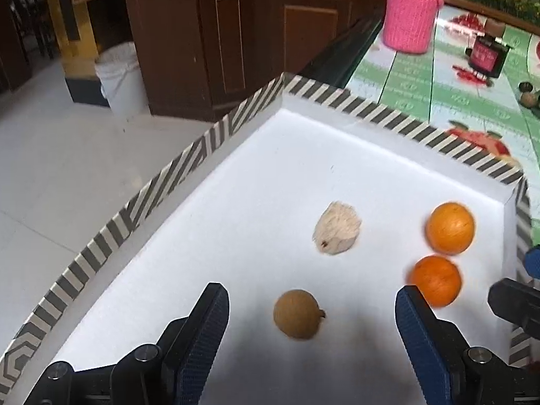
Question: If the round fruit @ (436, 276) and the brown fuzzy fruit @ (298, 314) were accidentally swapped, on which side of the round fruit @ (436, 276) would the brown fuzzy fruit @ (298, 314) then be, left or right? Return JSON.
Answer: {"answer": "right"}

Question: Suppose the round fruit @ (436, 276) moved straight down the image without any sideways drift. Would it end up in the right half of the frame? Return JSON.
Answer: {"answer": "yes"}

